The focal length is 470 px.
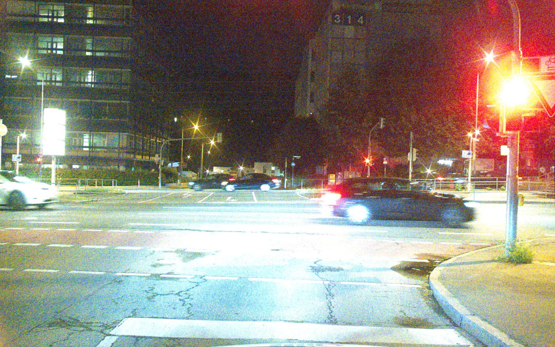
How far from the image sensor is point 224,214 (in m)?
17.2

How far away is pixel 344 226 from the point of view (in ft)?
46.1

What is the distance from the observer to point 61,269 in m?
7.19

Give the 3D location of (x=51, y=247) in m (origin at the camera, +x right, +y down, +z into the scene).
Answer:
(-4.56, 1.44, 9.22)

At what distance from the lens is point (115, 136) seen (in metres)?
58.9

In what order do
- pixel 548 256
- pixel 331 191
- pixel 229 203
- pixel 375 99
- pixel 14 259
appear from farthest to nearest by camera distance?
1. pixel 375 99
2. pixel 229 203
3. pixel 331 191
4. pixel 548 256
5. pixel 14 259

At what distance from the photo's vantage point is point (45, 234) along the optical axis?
11010 mm

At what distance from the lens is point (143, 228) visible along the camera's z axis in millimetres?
12641

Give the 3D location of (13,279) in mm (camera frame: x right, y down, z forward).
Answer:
(-3705, 1432, 6440)

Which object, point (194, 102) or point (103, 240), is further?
point (194, 102)

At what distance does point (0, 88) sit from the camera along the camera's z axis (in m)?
62.0

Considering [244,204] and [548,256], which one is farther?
[244,204]

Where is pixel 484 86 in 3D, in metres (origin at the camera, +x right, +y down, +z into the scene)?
(21.45, -8.58, 49.60)

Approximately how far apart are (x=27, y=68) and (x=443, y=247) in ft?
202

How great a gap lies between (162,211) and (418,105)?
4217 cm

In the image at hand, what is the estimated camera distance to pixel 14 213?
17.4 meters

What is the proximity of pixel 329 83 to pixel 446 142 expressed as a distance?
18851 mm

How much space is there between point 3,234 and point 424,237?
10.4 m

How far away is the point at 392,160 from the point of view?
205 feet

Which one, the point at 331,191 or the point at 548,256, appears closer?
the point at 548,256

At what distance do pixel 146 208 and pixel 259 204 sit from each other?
5219mm

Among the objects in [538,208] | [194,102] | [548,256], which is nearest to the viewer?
[548,256]

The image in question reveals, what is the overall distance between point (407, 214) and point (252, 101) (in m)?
15.2
